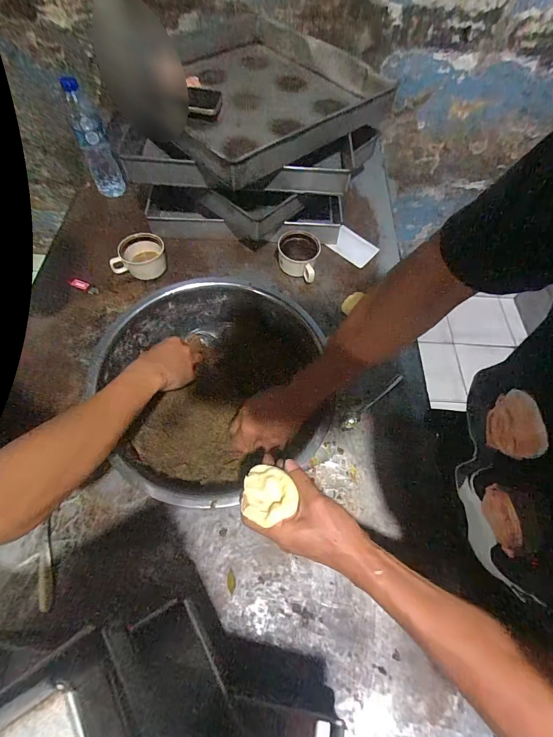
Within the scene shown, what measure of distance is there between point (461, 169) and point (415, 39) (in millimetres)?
464

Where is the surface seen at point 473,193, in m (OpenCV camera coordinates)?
(0.784, -0.697, 1.342)

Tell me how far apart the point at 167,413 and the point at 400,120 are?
114.0 cm

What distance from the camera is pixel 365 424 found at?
596 mm

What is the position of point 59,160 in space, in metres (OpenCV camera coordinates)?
(-0.771, -0.737, 1.200)

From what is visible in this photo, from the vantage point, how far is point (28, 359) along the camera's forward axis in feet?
2.001

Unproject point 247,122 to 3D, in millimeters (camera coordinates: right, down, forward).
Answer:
(-59, -512, 702)

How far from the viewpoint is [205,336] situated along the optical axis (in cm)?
64.0

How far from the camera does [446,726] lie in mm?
419

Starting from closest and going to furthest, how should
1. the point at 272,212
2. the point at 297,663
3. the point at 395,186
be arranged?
the point at 297,663 → the point at 272,212 → the point at 395,186

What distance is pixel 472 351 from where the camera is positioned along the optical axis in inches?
62.04

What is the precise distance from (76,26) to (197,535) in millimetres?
1286

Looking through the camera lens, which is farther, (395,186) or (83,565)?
(395,186)

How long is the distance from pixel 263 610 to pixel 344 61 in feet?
3.610

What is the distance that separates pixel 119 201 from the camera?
0.891 meters

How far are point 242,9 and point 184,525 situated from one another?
1186 millimetres

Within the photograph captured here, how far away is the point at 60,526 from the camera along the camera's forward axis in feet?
1.653

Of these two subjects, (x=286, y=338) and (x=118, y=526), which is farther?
(x=286, y=338)

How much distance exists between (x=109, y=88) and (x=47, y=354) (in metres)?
0.942

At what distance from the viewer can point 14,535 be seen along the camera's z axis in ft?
0.945

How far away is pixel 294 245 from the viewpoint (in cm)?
74.5

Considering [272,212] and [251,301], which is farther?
[272,212]

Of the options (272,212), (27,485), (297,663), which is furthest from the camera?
(272,212)
